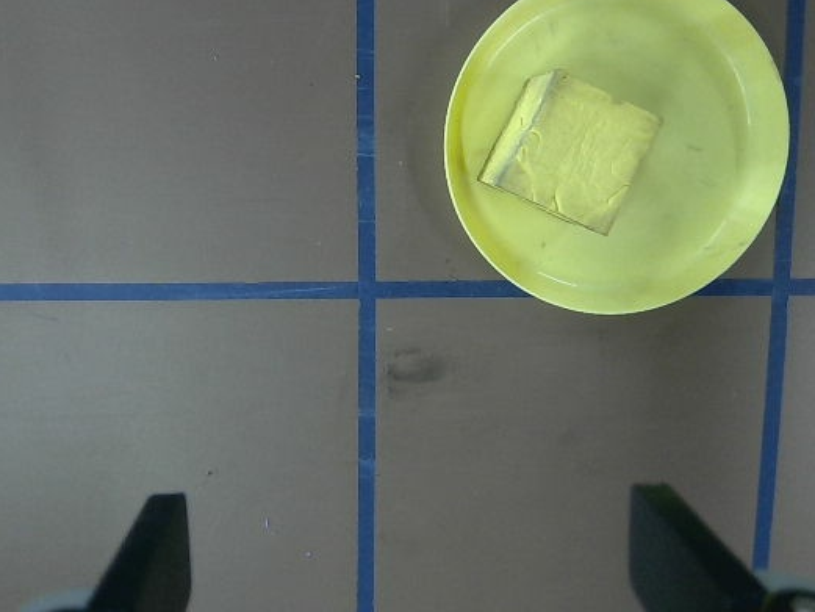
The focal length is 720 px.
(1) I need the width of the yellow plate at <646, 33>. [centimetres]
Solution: I'd put it at 18.4 centimetres.
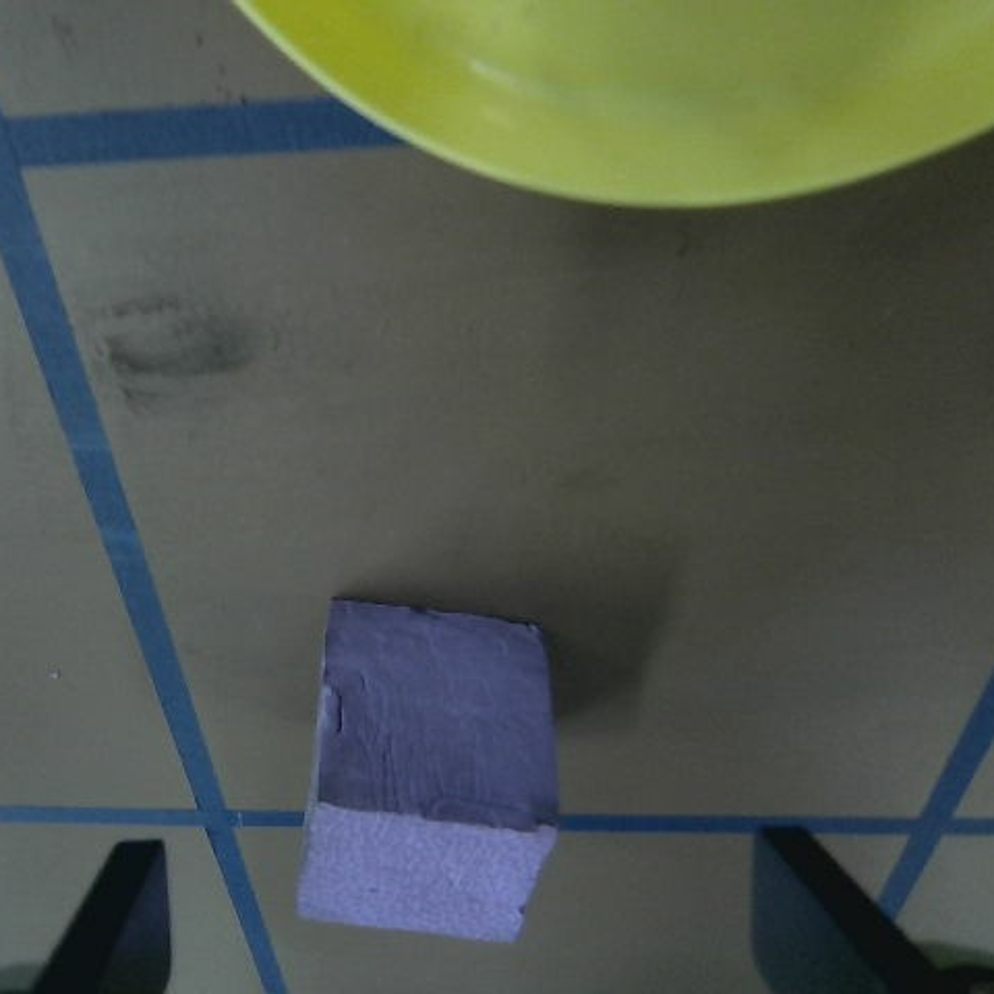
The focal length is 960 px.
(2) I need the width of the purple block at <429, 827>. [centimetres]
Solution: I'd put it at 5.6 centimetres.
